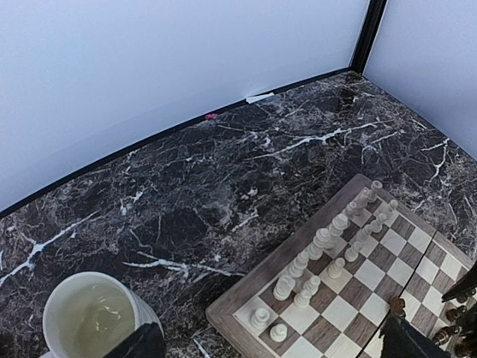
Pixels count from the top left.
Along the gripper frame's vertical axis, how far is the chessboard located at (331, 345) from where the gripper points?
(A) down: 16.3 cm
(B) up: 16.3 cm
A
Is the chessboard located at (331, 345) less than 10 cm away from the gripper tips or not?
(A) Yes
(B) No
B
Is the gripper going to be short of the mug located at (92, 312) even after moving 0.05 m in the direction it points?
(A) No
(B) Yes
B
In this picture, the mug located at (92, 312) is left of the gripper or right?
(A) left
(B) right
A
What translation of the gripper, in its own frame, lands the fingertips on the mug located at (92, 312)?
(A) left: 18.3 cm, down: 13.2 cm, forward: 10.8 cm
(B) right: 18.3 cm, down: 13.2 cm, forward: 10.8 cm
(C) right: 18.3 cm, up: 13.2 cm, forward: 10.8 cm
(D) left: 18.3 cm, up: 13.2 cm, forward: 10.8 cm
A
